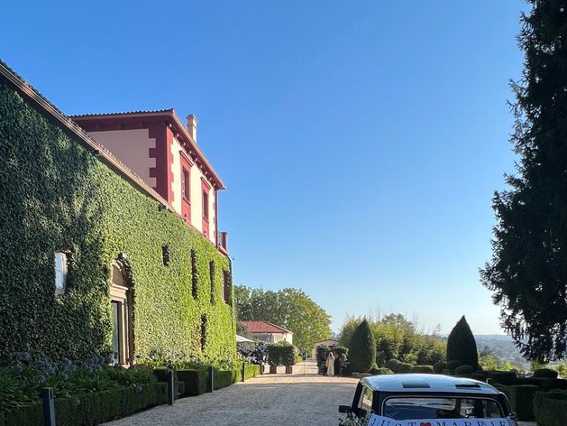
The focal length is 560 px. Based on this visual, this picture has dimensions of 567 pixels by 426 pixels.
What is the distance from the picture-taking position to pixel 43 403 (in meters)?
7.86

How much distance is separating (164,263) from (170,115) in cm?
549

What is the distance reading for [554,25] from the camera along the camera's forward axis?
36.8 feet

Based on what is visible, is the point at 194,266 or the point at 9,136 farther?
the point at 194,266

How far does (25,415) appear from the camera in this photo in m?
7.54

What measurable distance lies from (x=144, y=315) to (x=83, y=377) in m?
6.02

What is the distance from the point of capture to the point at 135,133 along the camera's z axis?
21.2 metres

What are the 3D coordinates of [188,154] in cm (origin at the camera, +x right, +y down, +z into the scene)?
(-409, -251, 2428)

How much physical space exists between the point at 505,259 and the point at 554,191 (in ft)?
11.5

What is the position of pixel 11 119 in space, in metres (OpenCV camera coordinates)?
(-5.05, -1.73, 10.41)

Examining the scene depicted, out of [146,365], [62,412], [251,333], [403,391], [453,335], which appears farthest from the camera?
[251,333]

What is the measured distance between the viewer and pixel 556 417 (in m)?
9.47

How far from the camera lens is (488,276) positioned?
1582cm

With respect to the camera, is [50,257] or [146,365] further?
[146,365]

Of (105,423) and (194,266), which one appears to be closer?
(105,423)

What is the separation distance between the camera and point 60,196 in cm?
1193

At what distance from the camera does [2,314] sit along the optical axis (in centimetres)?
955

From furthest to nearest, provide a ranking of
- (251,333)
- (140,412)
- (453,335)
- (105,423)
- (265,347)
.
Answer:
(251,333)
(265,347)
(453,335)
(140,412)
(105,423)

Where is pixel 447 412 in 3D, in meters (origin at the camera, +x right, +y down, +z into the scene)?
(1.39, 1.68, 4.75)

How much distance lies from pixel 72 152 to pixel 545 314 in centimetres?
1157

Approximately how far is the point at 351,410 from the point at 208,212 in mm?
23326

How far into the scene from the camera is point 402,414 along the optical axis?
15.3 ft

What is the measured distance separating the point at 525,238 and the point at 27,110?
1119cm
